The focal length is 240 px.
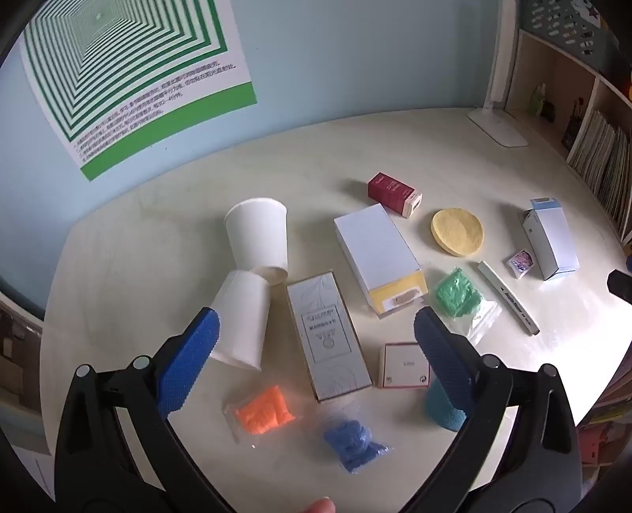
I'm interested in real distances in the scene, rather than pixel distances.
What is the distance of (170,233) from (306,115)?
1.289ft

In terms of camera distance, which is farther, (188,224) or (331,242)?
(188,224)

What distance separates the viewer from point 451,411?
156 mm

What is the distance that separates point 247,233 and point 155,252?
0.201m

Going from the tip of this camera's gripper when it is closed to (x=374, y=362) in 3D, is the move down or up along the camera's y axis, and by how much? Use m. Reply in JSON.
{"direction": "down", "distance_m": 0.082}

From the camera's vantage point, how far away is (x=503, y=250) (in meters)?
0.271

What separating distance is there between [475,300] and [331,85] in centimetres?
50.6

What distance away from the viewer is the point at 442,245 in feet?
0.922

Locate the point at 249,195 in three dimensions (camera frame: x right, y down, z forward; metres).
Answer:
(-0.110, -0.086, 0.380)

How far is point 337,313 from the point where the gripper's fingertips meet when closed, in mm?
84

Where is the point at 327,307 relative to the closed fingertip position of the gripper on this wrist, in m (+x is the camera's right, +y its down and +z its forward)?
(0.010, 0.018, 0.083)

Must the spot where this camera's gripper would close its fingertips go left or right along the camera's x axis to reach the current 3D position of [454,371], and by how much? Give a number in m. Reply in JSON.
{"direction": "right", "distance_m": 0.047}

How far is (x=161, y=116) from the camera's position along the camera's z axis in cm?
41.0

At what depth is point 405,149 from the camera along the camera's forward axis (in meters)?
0.411

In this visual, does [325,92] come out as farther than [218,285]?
Yes

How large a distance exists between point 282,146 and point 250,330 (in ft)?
1.205

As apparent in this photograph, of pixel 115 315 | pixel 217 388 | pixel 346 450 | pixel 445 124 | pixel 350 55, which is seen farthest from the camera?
pixel 445 124

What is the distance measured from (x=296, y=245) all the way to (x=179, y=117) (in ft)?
1.407

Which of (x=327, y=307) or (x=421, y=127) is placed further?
(x=421, y=127)

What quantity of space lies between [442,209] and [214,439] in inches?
16.20

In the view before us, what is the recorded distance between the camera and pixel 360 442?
16.2 centimetres

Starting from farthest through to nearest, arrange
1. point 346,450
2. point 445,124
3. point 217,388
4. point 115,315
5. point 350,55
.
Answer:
point 445,124 > point 350,55 > point 115,315 > point 217,388 > point 346,450

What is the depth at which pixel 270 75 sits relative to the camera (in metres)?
0.413

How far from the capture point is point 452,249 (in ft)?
0.898

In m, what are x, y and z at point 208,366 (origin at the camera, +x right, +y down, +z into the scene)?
(-0.123, 0.135, 0.234)

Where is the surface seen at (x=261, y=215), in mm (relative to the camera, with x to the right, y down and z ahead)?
(-65, -39, 281)

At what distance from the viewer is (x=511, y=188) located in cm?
33.4
